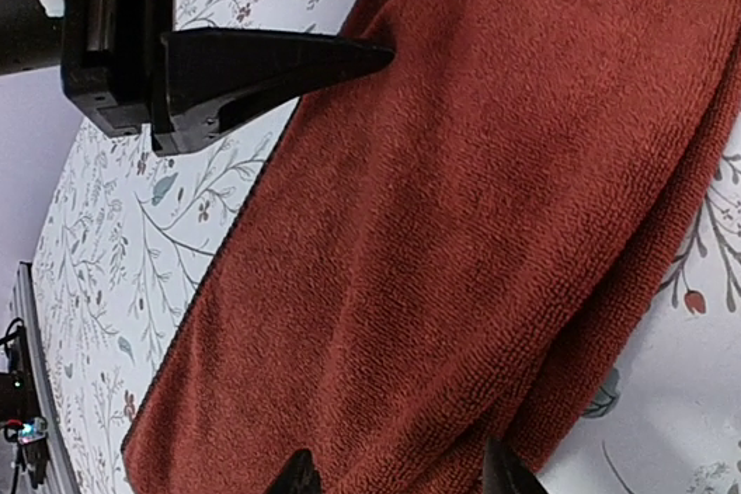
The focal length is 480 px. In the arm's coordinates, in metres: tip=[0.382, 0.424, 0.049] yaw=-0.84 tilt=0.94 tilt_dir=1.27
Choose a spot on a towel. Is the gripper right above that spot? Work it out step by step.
Towel: at (505, 170)
Spot straight below the gripper: (442, 455)
Error right in the image ≈ 0.019 m
Error up in the image ≈ 0.071 m
Image right, in the arm's axes = (cos(yaw), sin(yaw)) = (cos(-0.84), sin(-0.84)) = (0.667, -0.745)
Image up, in the arm's axes = (-sin(yaw), cos(yaw)) = (0.745, 0.667)
Move = error right × image right + error up × image up = 0.019 × (0.667, -0.745) + 0.071 × (0.745, 0.667) = (0.066, 0.033) m
Goal = tip + move = (0.382, 0.424) + (0.066, 0.033) = (0.448, 0.457) m
Distance to move = √(0.066² + 0.033²) = 0.074 m
Lined up (within 0.02 m)? 0.074 ≥ 0.02, so no
